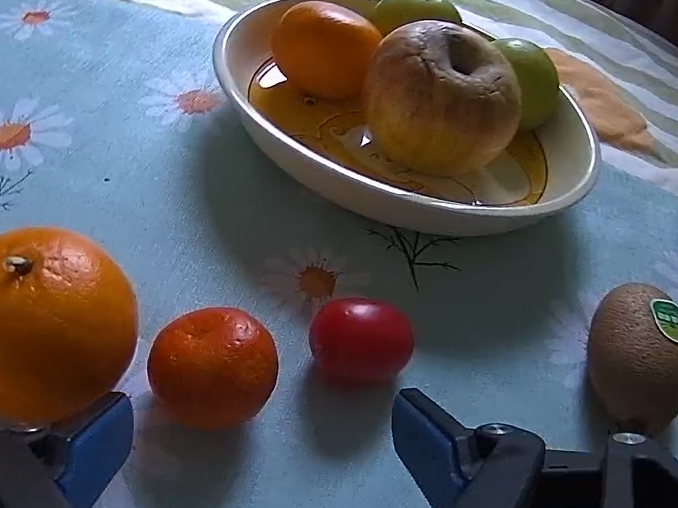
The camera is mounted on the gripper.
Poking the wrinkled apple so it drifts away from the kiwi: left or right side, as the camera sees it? Right
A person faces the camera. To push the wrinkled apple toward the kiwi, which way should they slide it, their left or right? Left
